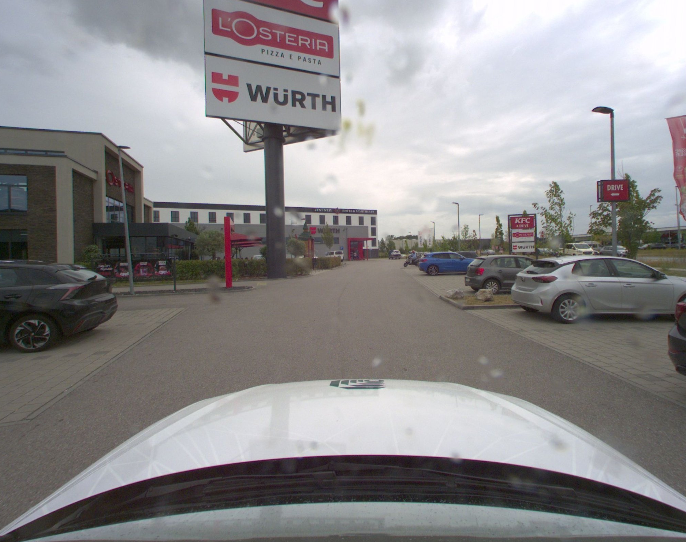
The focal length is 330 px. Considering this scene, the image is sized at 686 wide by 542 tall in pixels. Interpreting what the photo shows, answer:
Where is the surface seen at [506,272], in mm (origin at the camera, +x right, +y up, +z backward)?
(5888, -38, -11783)

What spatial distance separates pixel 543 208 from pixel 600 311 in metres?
16.3

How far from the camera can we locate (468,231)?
46.7m

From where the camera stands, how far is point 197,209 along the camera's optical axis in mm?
80234

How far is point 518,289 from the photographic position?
801 cm

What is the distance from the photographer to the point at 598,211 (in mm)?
14248

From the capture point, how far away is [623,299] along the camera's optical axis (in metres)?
6.89

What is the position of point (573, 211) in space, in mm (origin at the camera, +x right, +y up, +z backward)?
(14059, 3616, -19634)

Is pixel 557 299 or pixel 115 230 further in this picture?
pixel 115 230

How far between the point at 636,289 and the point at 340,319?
644 centimetres

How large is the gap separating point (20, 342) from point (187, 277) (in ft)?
49.3

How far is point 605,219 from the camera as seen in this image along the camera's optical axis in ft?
47.0

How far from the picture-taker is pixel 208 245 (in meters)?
21.0

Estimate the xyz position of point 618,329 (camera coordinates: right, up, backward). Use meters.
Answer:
(5.42, -1.13, -6.41)

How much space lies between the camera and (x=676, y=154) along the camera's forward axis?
11669mm

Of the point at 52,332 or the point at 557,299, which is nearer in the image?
the point at 52,332

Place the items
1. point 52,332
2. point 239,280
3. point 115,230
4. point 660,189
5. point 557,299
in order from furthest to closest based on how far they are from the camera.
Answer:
point 115,230, point 239,280, point 660,189, point 557,299, point 52,332

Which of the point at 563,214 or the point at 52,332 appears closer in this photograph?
the point at 52,332

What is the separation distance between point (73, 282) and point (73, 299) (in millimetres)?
300

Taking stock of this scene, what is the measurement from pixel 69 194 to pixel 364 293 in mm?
17688

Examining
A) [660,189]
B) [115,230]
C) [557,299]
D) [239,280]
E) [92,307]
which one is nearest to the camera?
[92,307]

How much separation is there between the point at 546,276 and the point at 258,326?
645 cm

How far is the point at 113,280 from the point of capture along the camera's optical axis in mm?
7066
